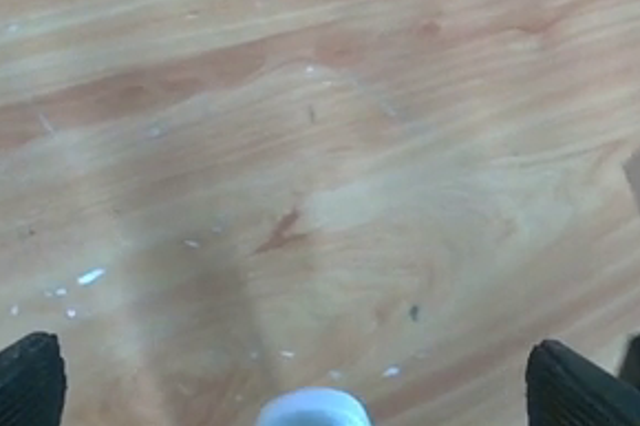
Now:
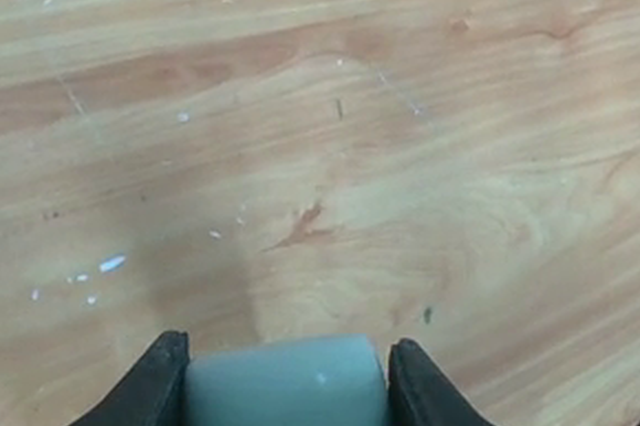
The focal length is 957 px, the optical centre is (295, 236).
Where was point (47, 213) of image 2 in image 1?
[23, 231]
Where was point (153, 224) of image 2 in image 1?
[129, 236]
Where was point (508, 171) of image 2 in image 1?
[490, 166]
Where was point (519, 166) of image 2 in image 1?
[501, 161]
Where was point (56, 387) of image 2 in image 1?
hidden
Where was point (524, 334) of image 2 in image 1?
[516, 327]
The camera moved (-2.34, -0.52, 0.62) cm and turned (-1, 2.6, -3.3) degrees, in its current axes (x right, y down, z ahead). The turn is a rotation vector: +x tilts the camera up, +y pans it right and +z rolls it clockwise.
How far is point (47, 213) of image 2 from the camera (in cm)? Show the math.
Same point in image 1: (23, 231)
Lens distortion: small
Without the rotation = (23, 231) rotated by (1, -2.6, 3.3) degrees = (-23, 197)
Parallax in x = -23 - 47 = -70 px
Pixels from centre = -23 - 295 = -318 px
Depth = (focal length * move right - pixels from centre * move ahead) / parallax = (957 * (-2.34) - (-318) * 0.62) / (-70) = (-2239.38 - (-197.16)) / (-70) = -2042.22 / (-70) = 29.2 cm
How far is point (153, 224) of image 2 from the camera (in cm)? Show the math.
Same point in image 1: (129, 236)
Lens distortion: small
Without the rotation = (129, 236) rotated by (1, -2.6, 3.3) degrees = (85, 208)
Parallax in x = 85 - 153 = -68 px
Pixels from centre = 85 - 295 = -210 px
Depth = (focal length * move right - pixels from centre * move ahead) / parallax = (957 * (-2.34) - (-210) * 0.62) / (-68) = (-2239.38 - (-130.2)) / (-68) = -2109.18 / (-68) = 31.0 cm
